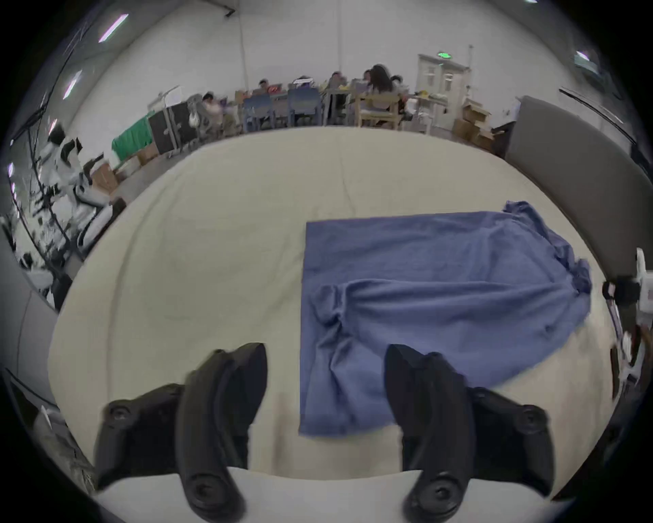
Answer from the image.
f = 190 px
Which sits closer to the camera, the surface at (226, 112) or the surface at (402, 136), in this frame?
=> The surface at (402, 136).
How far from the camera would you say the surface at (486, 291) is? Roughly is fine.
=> 0.21 meters.
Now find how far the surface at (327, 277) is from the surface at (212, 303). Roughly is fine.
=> 0.16 meters.
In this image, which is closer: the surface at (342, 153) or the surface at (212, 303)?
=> The surface at (212, 303).
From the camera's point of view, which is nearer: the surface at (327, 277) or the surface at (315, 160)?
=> The surface at (327, 277).
